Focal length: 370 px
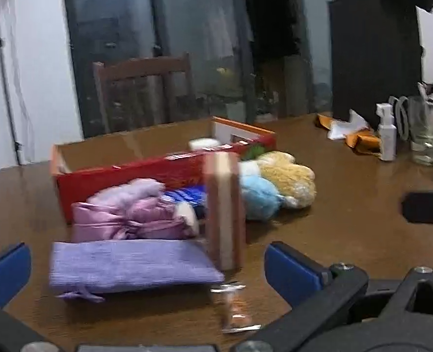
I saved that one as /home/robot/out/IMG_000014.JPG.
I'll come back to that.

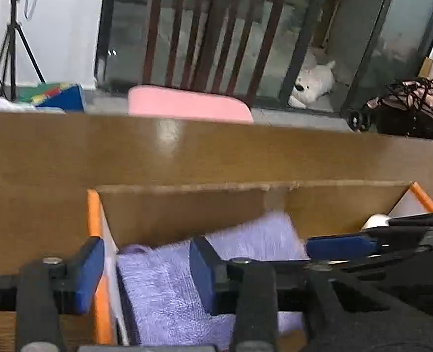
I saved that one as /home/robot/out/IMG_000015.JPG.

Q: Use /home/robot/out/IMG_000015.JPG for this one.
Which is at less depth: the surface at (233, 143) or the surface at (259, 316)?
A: the surface at (259, 316)
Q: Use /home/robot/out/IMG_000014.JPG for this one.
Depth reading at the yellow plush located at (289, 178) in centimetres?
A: 44.0 centimeters
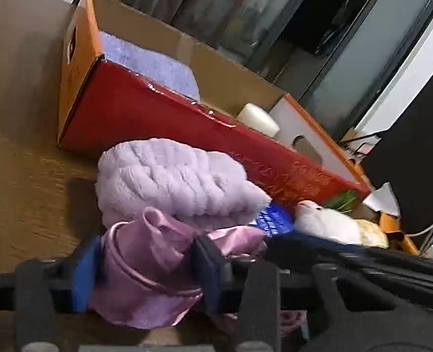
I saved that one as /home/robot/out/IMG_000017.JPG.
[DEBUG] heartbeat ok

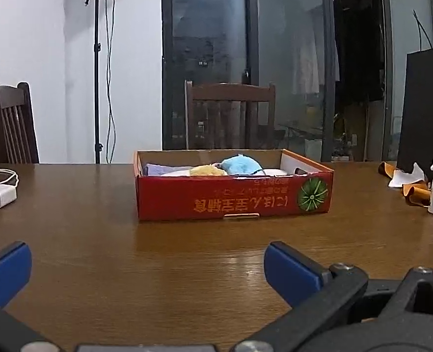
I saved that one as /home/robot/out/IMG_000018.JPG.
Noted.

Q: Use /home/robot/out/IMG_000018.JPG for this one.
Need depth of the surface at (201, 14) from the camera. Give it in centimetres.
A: 224.1 centimeters
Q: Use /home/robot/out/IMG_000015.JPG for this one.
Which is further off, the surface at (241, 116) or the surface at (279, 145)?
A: the surface at (241, 116)
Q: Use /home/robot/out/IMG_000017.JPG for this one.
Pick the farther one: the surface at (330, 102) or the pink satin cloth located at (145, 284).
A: the surface at (330, 102)
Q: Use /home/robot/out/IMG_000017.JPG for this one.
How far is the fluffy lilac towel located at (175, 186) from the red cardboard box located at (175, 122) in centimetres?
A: 6.1 centimeters
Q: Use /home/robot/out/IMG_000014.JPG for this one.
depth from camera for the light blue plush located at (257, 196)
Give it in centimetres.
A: 39.4 centimeters
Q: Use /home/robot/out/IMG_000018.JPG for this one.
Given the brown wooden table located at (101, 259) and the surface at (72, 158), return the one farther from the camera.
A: the surface at (72, 158)
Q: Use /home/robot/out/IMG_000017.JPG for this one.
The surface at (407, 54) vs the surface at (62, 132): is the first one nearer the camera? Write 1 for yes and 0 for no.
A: 0
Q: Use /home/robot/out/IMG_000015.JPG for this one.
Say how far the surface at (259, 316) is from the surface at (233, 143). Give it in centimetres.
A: 38.0 centimeters
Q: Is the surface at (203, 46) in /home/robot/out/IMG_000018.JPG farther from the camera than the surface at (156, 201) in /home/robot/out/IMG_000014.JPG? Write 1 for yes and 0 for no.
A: 1
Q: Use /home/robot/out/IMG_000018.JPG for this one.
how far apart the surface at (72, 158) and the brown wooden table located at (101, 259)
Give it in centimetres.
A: 190.0 centimeters
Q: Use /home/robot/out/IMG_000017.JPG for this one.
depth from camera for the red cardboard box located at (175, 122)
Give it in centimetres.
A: 24.0 centimeters
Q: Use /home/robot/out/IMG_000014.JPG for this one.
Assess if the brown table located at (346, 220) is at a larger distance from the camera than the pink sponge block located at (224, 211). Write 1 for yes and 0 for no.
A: 1
